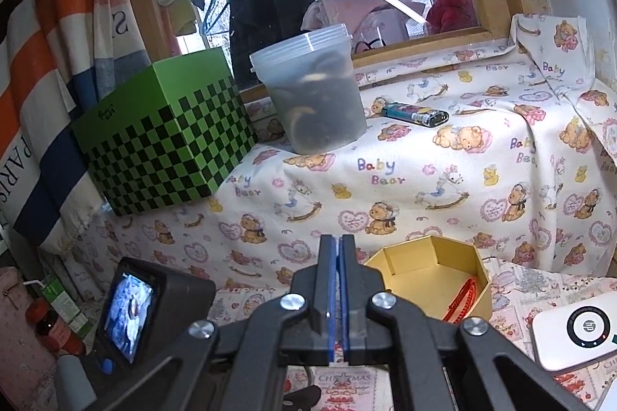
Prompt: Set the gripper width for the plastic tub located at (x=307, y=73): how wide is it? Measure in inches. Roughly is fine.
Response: 3 in

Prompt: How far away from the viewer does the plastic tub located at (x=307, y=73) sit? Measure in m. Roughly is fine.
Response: 0.23 m

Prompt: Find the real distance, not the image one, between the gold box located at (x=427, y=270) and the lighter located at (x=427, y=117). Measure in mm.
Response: 152 mm

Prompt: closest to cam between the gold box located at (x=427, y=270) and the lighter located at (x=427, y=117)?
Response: the lighter

